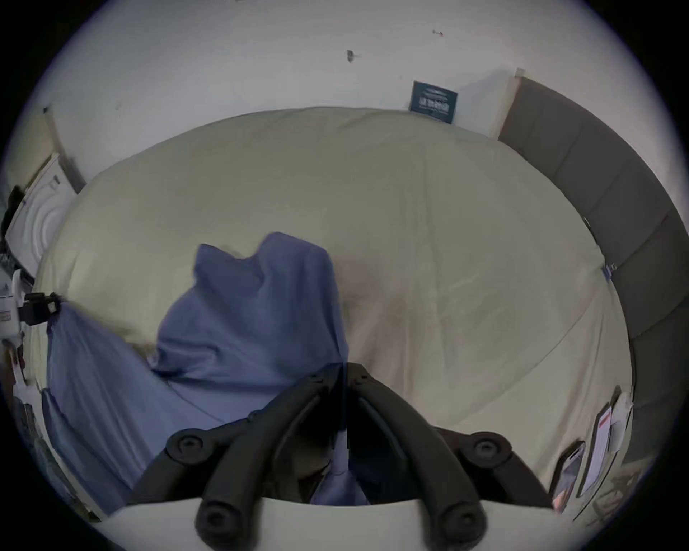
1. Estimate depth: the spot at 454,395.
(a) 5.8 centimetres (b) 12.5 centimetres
b
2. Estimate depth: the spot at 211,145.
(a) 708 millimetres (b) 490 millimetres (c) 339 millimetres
c
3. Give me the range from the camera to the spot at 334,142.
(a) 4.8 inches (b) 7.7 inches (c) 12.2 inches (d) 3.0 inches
c
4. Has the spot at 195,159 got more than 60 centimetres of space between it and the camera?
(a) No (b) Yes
a
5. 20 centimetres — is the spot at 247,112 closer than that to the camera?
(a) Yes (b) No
b
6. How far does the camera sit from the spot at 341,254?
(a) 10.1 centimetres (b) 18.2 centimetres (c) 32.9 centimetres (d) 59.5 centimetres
b
